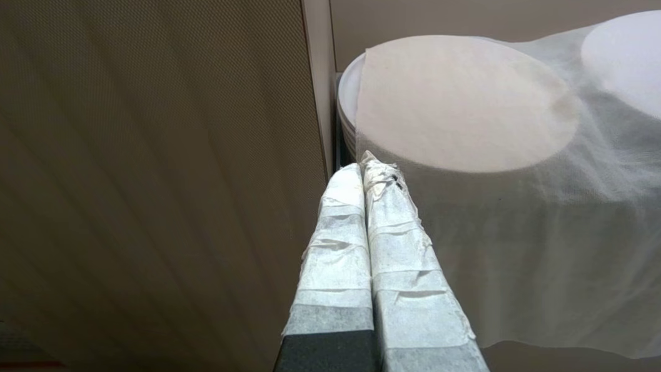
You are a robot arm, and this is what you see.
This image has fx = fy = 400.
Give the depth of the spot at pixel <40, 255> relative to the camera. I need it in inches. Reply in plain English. Around 14.8 inches.
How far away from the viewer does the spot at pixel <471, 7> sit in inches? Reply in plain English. The camera is 23.3 inches from the spot at pixel <471, 7>.
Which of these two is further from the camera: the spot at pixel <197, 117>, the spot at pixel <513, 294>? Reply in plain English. It's the spot at pixel <513, 294>.
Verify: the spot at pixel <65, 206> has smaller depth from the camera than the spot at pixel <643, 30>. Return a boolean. true
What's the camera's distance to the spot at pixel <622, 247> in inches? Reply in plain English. 14.6 inches.
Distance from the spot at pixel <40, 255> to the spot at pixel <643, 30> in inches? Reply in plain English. Straight line: 27.0 inches.
